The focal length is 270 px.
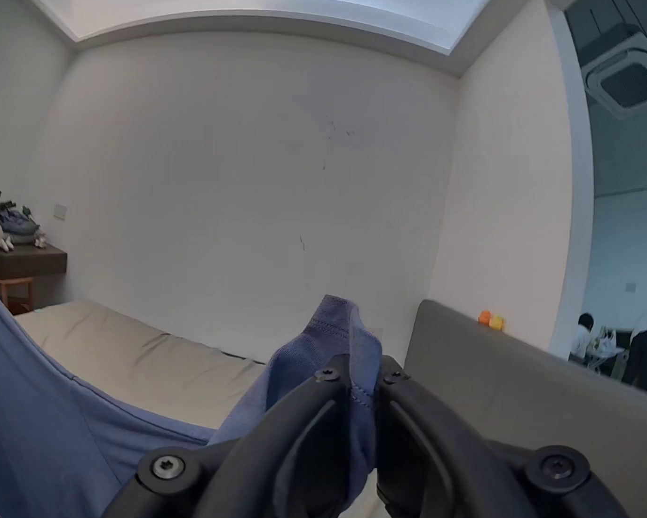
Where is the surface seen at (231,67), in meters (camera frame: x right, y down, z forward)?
(-0.591, -1.112, 1.273)

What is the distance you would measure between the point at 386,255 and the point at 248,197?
0.74 metres

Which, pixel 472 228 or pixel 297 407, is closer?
pixel 297 407

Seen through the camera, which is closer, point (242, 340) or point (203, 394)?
point (203, 394)

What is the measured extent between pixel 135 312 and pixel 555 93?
2123mm

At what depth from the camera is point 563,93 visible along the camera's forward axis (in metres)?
0.47

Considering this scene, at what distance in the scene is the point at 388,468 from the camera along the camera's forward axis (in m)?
0.08

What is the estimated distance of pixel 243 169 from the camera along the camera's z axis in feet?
4.21

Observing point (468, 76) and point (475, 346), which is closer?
point (475, 346)

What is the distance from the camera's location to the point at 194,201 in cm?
128.4

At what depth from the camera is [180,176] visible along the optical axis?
4.201 feet

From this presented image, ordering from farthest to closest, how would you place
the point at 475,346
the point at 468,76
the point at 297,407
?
the point at 468,76 > the point at 475,346 > the point at 297,407

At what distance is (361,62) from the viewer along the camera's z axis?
1.28 meters

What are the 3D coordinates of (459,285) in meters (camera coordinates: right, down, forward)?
(0.562, 0.115, 1.014)

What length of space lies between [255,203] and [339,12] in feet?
3.91

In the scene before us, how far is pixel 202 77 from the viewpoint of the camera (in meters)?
1.27

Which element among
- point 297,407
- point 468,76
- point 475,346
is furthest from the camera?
point 468,76

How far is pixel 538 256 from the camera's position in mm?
580

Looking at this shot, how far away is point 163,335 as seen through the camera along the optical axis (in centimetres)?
127.7

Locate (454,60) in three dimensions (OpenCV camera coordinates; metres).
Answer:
(0.707, -1.140, 1.113)

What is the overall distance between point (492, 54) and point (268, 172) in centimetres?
131.7

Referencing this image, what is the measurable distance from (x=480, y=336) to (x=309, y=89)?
4.681 ft

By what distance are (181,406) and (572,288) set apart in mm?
1276
